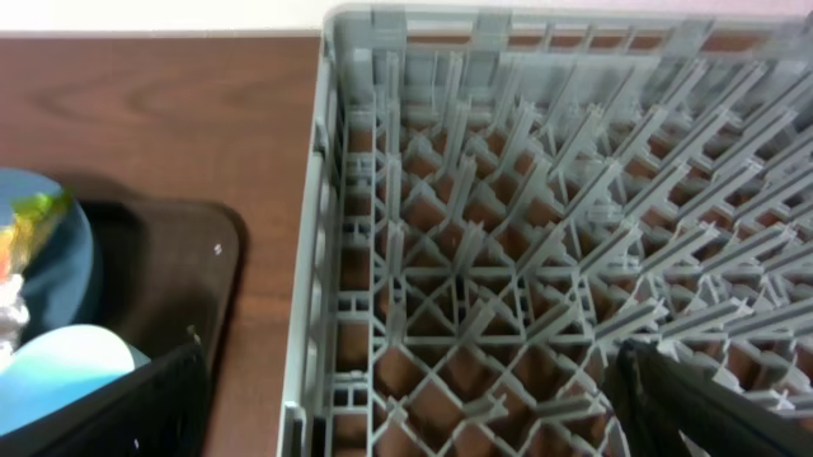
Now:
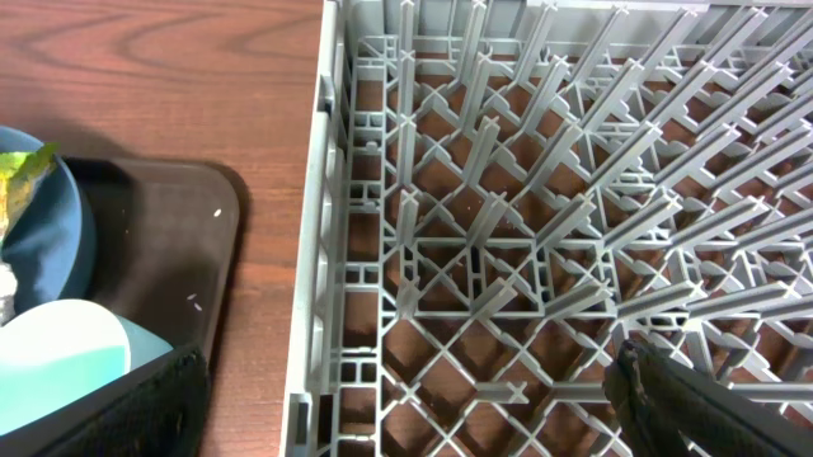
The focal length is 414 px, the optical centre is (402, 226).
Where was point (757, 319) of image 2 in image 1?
[725, 339]
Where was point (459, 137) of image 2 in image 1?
[443, 177]
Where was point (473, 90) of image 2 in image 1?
[454, 133]
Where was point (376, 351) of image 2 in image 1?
[367, 376]
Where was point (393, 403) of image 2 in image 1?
[384, 426]
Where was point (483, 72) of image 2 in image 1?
[462, 117]
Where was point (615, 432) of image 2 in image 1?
[597, 449]
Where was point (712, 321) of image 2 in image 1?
[683, 342]
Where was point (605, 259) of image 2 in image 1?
[580, 285]
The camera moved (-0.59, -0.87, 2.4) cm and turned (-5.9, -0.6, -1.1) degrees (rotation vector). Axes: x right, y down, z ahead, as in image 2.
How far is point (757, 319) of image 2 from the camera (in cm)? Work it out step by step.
Same point in image 1: (725, 339)
Lens distortion: small
Without the rotation = (725, 339) rotated by (5.9, 0.6, 1.1) degrees = (723, 301)
Parallax in x = 723 − 757 = -34 px
Pixels from centre = 723 − 402 = 321 px
Depth = (focal length × move right − pixels from centre × move ahead) ÷ parallax = (414 × (-0.59) − 321 × 2.4) ÷ (-34) = (-244.26 − 770.4) ÷ (-34) = -1014.66 ÷ (-34) = 29.8 cm
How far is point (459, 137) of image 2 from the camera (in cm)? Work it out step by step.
Same point in image 1: (443, 177)
Lens distortion: small
Without the rotation = (443, 177) rotated by (5.9, 0.6, 1.1) degrees = (450, 134)
Parallax in x = 450 − 459 = -9 px, too small to triangulate
Estimated depth ≈ 35.4 cm
